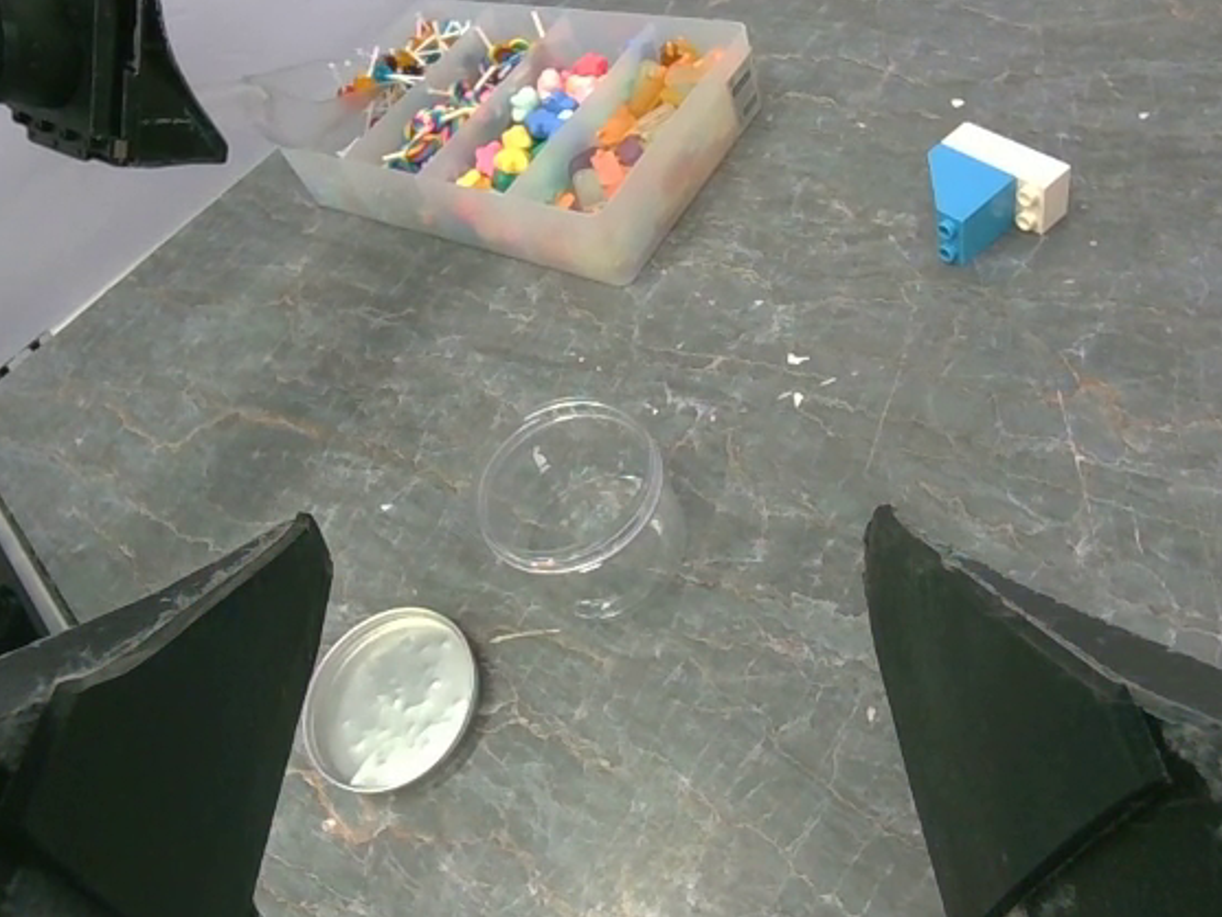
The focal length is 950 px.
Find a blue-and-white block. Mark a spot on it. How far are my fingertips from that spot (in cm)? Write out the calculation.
Where the fingertips would meet: at (592, 535), depth ~ 15.0 cm
Blue-and-white block: at (972, 189), depth ~ 46.4 cm
Ahead = object depth - fingertip depth = 46.4 - 15.0 = 31.4 cm
Right of the fingertips ~ 18.3 cm
Down from the fingertips ~ -13.4 cm
Straight-line distance = sqrt(ahead**2 + right**2 + down**2) = sqrt(31.4**2 + 18.3**2 + (-13.4)**2) = 38.7 cm
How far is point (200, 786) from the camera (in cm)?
10.2
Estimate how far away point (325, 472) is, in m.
0.533
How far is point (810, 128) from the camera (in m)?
0.576
